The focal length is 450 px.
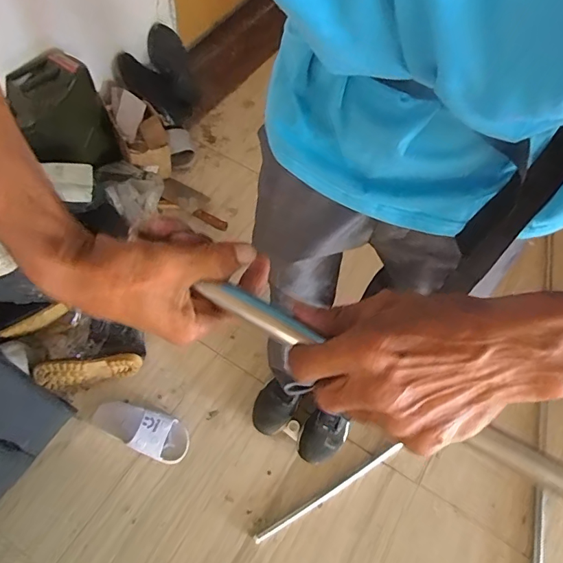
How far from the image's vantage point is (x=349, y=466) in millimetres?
1078

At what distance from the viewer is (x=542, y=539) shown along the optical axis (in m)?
1.02

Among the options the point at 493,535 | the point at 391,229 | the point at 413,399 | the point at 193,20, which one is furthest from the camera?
the point at 193,20

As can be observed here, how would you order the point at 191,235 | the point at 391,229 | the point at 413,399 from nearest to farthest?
the point at 413,399
the point at 191,235
the point at 391,229

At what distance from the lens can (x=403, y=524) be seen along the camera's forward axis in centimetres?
102.9

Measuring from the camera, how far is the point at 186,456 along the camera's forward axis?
3.530 feet

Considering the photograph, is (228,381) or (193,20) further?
(193,20)

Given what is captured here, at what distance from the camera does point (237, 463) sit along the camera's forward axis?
3.532ft

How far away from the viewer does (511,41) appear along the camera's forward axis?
0.21 meters

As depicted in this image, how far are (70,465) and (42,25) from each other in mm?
1136

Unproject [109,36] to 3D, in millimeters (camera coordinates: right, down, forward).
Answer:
(-529, -753, 1378)

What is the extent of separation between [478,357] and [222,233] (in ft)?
4.02

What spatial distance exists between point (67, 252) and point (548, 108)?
279 millimetres

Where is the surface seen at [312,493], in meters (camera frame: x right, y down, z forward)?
(0.071, 0.496, 1.046)

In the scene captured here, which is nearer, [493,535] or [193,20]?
[493,535]

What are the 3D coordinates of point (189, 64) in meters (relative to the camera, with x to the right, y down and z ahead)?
(-0.327, -0.773, 1.600)

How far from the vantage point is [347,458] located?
1085 millimetres

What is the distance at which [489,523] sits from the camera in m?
1.03

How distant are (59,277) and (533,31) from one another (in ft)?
0.90

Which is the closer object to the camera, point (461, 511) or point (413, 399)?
point (413, 399)

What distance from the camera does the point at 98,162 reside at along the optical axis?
1.31 m

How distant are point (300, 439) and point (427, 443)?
88.6cm

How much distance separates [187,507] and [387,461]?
481 millimetres
